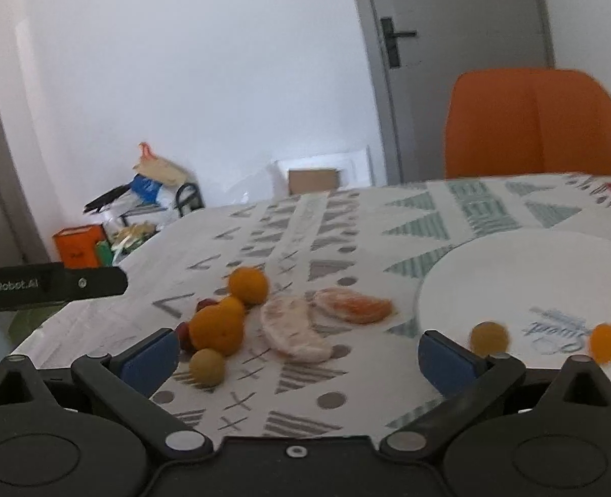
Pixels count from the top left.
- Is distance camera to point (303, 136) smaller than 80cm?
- no
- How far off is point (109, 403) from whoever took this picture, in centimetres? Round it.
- Close to 6cm.
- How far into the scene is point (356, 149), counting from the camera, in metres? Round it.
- 1.75m from the camera.
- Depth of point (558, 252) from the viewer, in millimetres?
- Looks like 273mm.
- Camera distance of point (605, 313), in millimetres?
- 215mm, roughly.
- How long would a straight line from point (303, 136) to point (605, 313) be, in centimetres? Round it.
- Best guess: 169cm.
